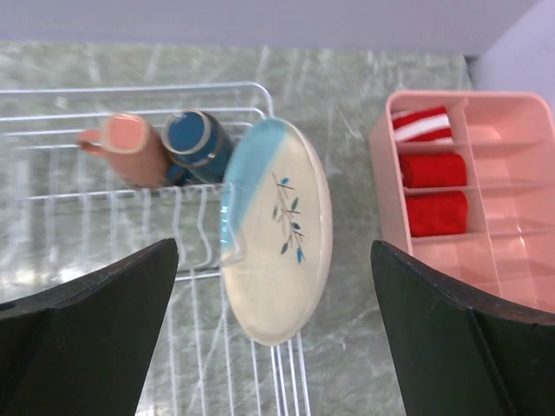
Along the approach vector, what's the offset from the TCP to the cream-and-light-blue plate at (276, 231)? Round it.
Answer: about 9 cm
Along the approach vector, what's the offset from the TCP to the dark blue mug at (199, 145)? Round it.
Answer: about 18 cm
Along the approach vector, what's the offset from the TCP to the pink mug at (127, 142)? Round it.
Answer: about 17 cm
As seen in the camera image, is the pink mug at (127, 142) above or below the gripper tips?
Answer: above
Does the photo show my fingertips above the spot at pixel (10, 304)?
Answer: yes
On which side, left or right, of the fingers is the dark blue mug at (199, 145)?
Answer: left
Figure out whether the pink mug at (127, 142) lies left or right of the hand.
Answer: left
